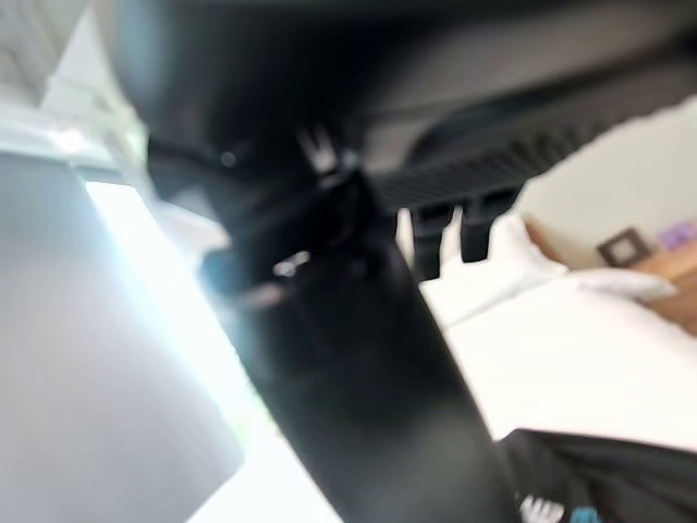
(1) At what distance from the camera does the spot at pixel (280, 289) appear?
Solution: 2.5 in.
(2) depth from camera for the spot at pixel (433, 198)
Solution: 3.4 in.
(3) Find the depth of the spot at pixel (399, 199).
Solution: 3.4 in.
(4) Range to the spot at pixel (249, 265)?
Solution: 2.5 in.
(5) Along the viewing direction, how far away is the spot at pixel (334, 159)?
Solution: 2.4 in.
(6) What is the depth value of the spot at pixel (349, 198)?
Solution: 2.5 in.
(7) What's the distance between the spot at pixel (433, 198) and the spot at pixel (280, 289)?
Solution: 1.9 in.
